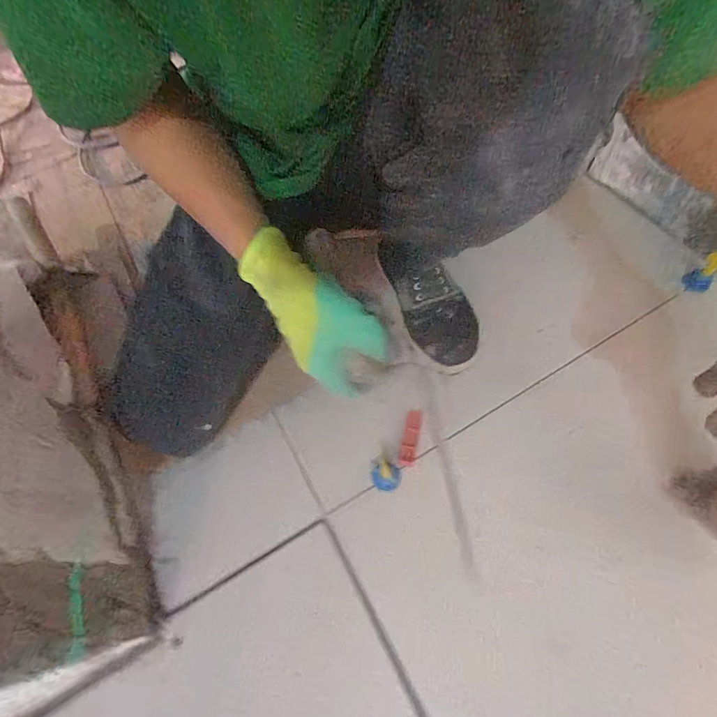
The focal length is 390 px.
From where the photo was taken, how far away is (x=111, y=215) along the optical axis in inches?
28.33

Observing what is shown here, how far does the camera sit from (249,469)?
49.0cm

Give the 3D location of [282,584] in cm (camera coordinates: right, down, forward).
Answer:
(-8.6, 25.3, 43.5)

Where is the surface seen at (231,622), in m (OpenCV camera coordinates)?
(-0.136, 0.284, 0.417)

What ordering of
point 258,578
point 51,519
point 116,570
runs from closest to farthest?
1. point 51,519
2. point 116,570
3. point 258,578

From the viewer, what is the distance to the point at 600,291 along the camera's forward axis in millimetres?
553

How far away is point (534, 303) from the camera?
57.9cm

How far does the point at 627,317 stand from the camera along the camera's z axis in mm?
535

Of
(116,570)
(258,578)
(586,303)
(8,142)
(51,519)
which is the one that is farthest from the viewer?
(8,142)

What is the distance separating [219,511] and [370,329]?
31.8 centimetres

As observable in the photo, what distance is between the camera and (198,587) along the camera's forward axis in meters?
0.430

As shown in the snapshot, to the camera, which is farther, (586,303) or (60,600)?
(586,303)

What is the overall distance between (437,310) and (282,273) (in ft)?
0.860

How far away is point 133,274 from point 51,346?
170 millimetres

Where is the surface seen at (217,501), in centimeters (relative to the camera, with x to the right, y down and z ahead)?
(-17.3, 17.5, 47.7)

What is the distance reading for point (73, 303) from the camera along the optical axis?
598 mm

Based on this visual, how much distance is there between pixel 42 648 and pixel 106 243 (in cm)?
60.5

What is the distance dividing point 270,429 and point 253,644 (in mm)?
230

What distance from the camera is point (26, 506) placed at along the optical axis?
1.093 ft

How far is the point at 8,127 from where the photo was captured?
2.767ft

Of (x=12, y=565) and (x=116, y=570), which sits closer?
(x=12, y=565)

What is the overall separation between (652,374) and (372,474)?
41.2 cm

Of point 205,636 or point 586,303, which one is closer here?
point 205,636
